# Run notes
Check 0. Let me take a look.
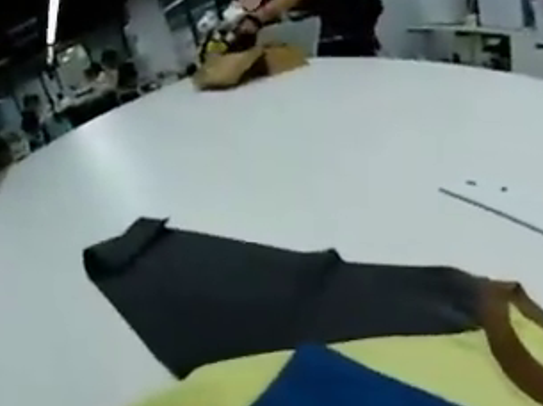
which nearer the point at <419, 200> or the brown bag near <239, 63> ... The point at <419, 200>.
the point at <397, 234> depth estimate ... 30.1 centimetres.
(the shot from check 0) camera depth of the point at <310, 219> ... 35.0 centimetres.
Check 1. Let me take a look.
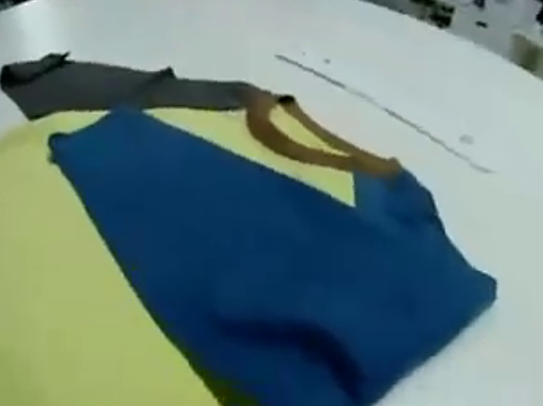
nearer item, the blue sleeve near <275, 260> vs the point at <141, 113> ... The blue sleeve near <275, 260>.
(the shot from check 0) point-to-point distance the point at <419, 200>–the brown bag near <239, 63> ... 90.2 centimetres.
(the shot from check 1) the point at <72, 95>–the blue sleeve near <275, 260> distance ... 30.9 centimetres.
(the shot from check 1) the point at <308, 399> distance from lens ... 12.8 centimetres.
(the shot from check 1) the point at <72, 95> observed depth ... 35.2 centimetres.
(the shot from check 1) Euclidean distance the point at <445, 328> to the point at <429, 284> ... 2.7 centimetres.
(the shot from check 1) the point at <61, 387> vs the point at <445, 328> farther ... The point at <445, 328>.
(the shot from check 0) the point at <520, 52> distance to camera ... 164.7 centimetres.
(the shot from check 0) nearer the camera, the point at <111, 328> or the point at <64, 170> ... The point at <111, 328>.
